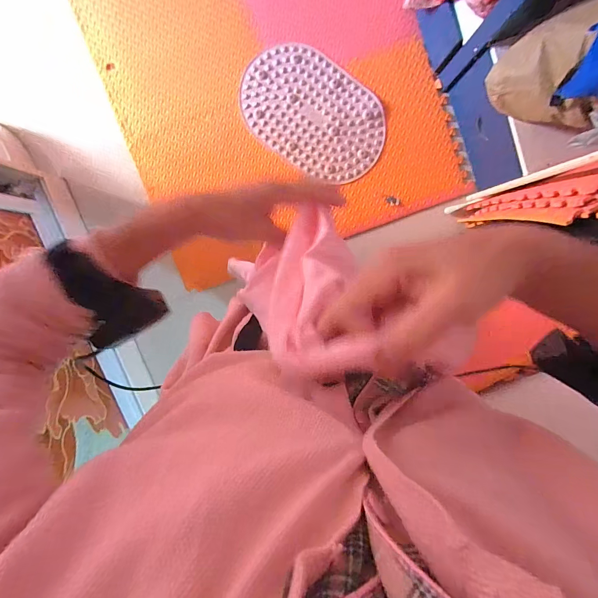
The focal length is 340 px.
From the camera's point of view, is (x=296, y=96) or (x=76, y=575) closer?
(x=76, y=575)

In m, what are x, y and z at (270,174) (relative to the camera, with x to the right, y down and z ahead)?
(-0.111, -0.480, 1.318)

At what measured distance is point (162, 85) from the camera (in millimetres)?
1265

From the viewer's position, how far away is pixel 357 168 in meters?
1.326

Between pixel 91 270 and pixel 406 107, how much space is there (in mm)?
1378

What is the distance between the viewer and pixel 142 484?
17.3cm

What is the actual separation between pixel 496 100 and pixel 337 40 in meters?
0.621

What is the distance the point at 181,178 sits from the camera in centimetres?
129.7

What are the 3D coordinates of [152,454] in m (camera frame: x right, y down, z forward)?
(-0.084, 0.089, 0.196)

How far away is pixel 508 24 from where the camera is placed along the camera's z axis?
959mm

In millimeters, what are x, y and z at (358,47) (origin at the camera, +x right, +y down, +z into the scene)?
(223, -944, 1280)

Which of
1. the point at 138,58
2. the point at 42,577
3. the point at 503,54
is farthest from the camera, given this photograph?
the point at 138,58

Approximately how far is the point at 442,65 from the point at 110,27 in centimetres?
120.6

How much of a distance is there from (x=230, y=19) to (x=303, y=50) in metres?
0.286

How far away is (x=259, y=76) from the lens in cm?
127.0

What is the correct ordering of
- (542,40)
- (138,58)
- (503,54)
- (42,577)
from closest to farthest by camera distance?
(42,577) → (542,40) → (503,54) → (138,58)

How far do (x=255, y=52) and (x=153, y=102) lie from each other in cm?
42.3

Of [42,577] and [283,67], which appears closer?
[42,577]

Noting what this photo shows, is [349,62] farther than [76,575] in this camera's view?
Yes

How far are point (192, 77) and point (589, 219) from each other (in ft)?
4.383

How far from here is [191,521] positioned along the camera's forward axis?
148 millimetres

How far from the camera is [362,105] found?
50.66 inches

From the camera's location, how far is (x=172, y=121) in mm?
1284
